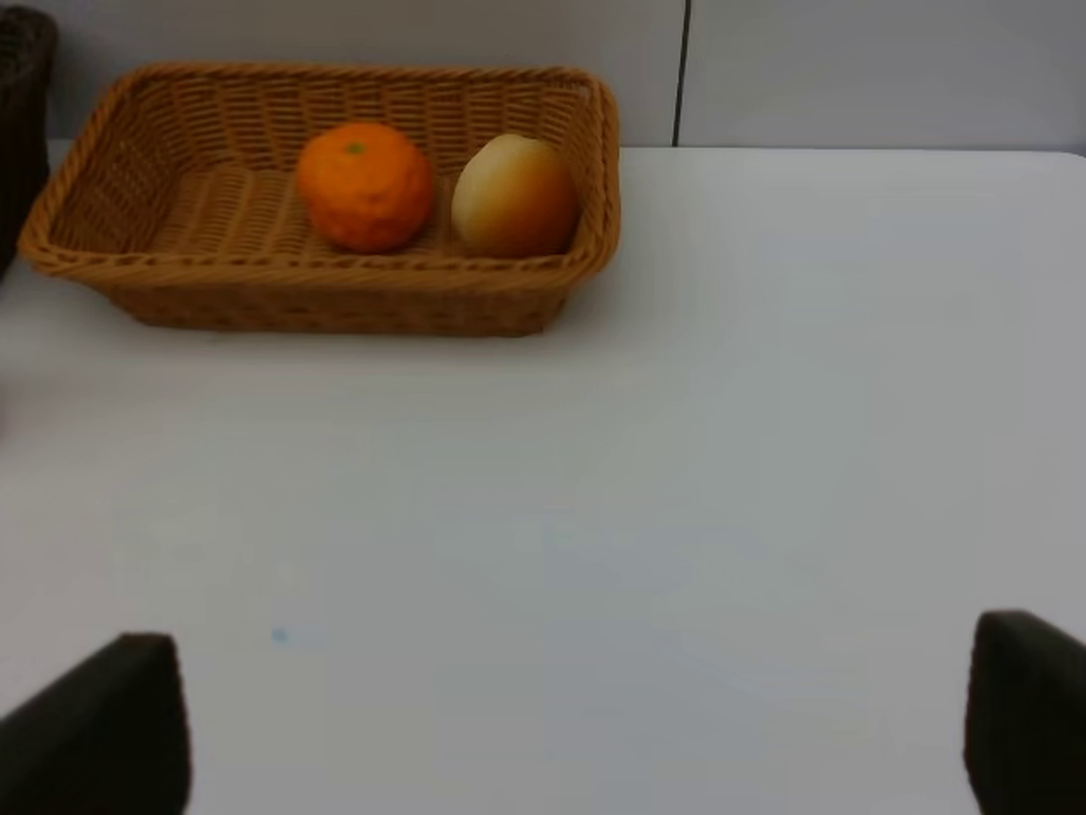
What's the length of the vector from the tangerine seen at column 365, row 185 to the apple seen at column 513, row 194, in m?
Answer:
Around 0.087 m
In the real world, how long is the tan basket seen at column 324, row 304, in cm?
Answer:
Around 30.2 cm
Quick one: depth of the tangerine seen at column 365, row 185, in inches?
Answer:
Around 21.9 in
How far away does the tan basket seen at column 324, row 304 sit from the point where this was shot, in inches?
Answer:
Around 20.8 in
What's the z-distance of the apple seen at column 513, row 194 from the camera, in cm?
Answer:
Around 52.5 cm
